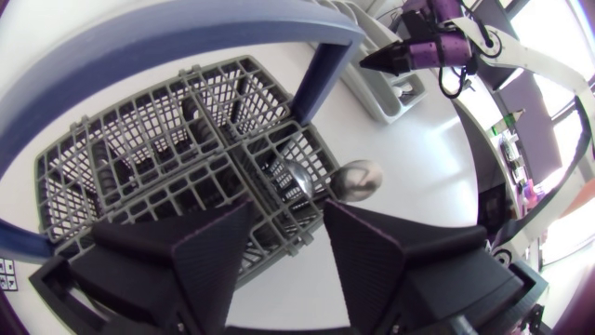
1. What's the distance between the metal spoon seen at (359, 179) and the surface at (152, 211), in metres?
0.131
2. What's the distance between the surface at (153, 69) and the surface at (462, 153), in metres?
0.800
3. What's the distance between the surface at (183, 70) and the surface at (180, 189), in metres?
0.094
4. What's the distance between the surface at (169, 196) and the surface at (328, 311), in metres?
0.238
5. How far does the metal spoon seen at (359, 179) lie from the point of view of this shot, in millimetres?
135
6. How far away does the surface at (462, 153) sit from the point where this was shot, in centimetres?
49.2
